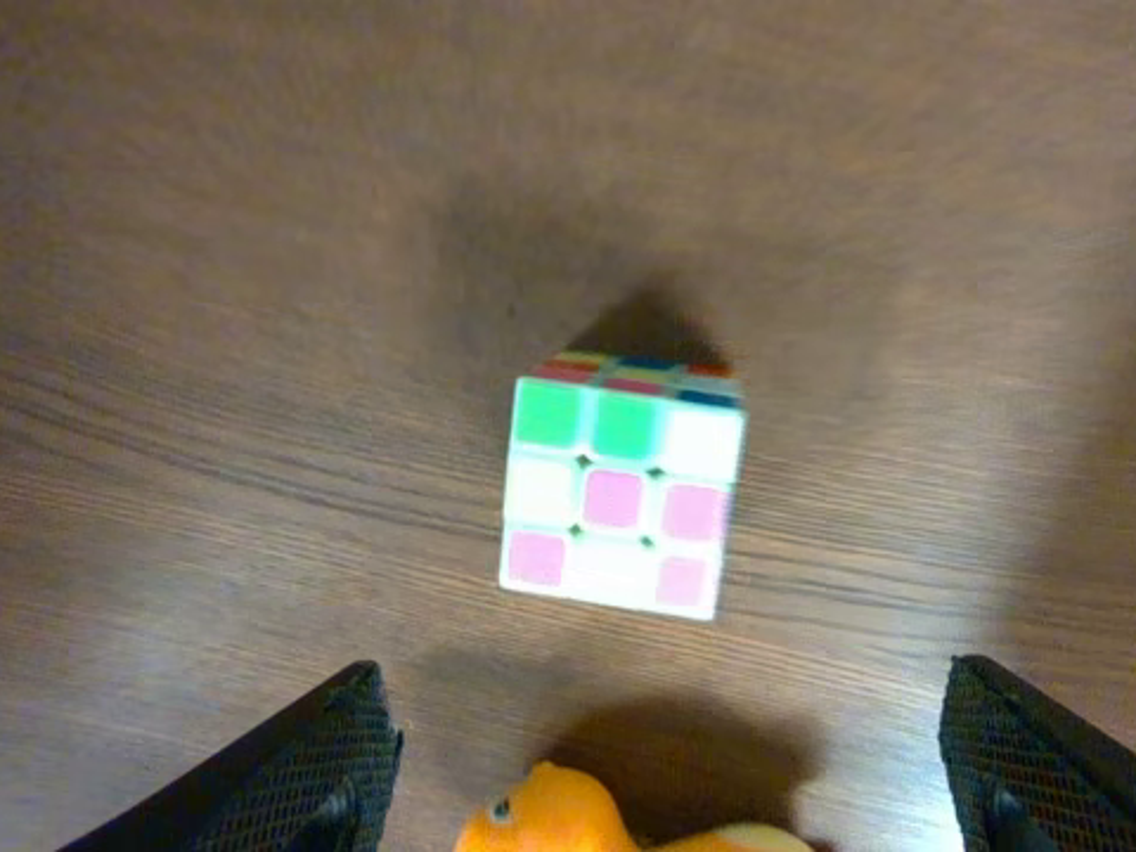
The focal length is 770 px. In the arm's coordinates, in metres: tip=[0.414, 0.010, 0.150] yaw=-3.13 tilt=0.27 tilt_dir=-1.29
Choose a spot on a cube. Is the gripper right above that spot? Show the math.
Cube: at (623, 457)
Going straight down, the gripper lands at: (701, 490)
Gap right in the picture ~ -0.019 m
Gap up in the picture ~ 0.007 m
Picture right, in the arm's axes = (cos(yaw), sin(yaw)) = (cos(-3.13), sin(-3.13)) = (-1.000, -0.012)
Picture up, in the arm's axes = (-sin(yaw), cos(yaw)) = (0.012, -1.000)
Move = gap right * picture right + gap up * picture up = -0.019 * (-1.000, -0.012) + 0.007 * (0.012, -1.000) = (0.019, -0.007) m
Target = tip + move = (0.414, 0.010) + (0.019, -0.007) = (0.433, 0.003) m
Distance to move = sqrt(0.019**2 + (-0.007)**2) = 0.02025 m
Lined up (within 0.02 m)? 0.02025 >= 0.02, so no
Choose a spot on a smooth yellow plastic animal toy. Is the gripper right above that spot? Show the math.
Smooth yellow plastic animal toy: at (557, 815)
Going straight down, the gripper lands at: (701, 490)
Gap right in the picture ~ -0.044 m
Gap up in the picture ~ -0.115 m
Picture right, in the arm's axes = (cos(yaw), sin(yaw)) = (cos(-3.13), sin(-3.13)) = (-1.000, -0.012)
Picture up, in the arm's axes = (-sin(yaw), cos(yaw)) = (0.012, -1.000)
Move = gap right * picture right + gap up * picture up = -0.044 * (-1.000, -0.012) + (-0.115) * (0.012, -1.000) = (0.043, 0.116) m
Target = tip + move = (0.414, 0.010) + (0.043, 0.116) = (0.457, 0.126) m
Distance to move = sqrt(0.043**2 + 0.116**2) = 0.124 m
Lined up (within 0.02 m)? 0.124 >= 0.02, so no
